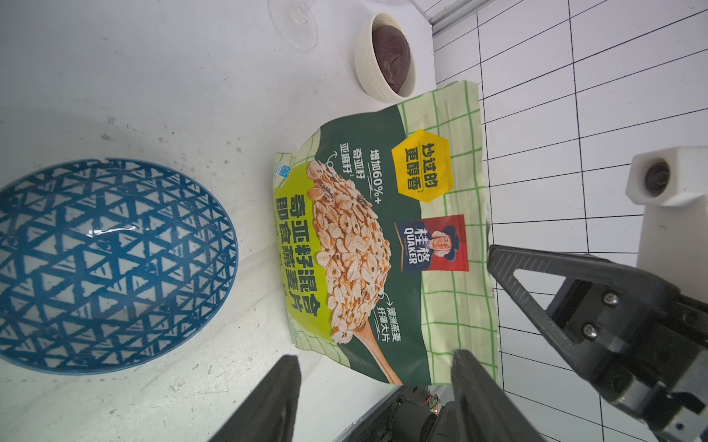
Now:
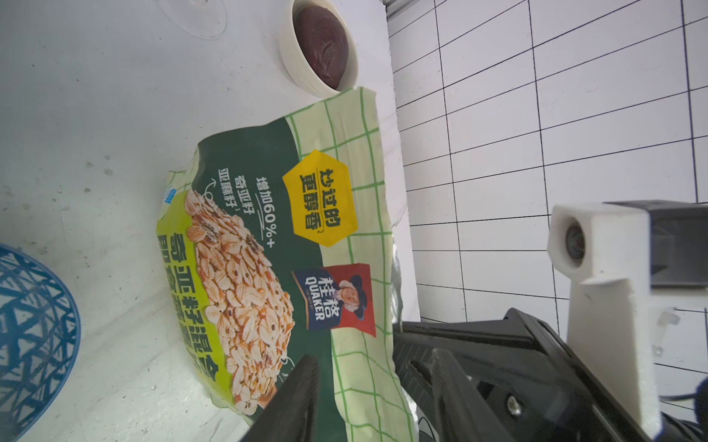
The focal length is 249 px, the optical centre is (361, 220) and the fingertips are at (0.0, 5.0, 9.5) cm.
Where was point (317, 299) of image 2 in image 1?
[412, 247]
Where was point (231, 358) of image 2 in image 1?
[332, 296]
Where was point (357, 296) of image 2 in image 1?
[450, 241]
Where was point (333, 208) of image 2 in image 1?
[433, 173]
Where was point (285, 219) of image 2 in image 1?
[391, 182]
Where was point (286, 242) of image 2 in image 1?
[390, 200]
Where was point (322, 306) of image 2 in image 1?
[415, 253]
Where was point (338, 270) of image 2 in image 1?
[433, 221]
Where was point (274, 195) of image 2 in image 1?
[382, 164]
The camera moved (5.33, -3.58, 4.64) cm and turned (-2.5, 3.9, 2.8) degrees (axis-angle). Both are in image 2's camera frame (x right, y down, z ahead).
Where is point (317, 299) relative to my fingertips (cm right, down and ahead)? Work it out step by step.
Match in image 1: (412, 247)
Lens distortion: small
Corrected for the turn = (412, 247) rotated by (2.5, -3.9, -2.8) degrees = (395, 234)
Parallax in x = 395 - 317 = 78 px
Pixels from centre = 395 - 361 = 34 px
Depth = (focal length * move right - pixels from centre * move ahead) / parallax = (249 * 5.33 - 34 * 4.64) / 78 = (1327.17 - 157.76) / 78 = 1169.41 / 78 = 15.0 cm
Right of the camera ~ -2.7 cm
Down from the camera ~ 4.5 cm
Offset = (right, down, depth) - fingertips = (-2.7, 4.5, 15.0) - (0.0, 5.0, 9.5) = (-2.7, -0.5, 5.5) cm
Between the fingers? no
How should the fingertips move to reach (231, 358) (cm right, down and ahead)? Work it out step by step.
Match in image 1: (332, 296)
Lens distortion: small
Corrected for the turn = (332, 296) rotated by (2.5, -3.9, -2.8) degrees = (319, 287)
Parallax in x = 319 - 231 = 88 px
Pixels from centre = 319 - 361 = -42 px
Depth = (focal length * move right - pixels from centre * move ahead) / parallax = (249 * 5.33 - (-42) * 4.64) / 88 = (1327.17 - (-194.88)) / 88 = 1522.05 / 88 = 17.3 cm
Right of the camera ~ -9.1 cm
Down from the camera ~ 9.0 cm
Offset = (right, down, depth) - fingertips = (-9.1, 9.0, 17.3) - (0.0, 5.0, 9.5) = (-9.1, 4.0, 7.8) cm
Between the fingers? no
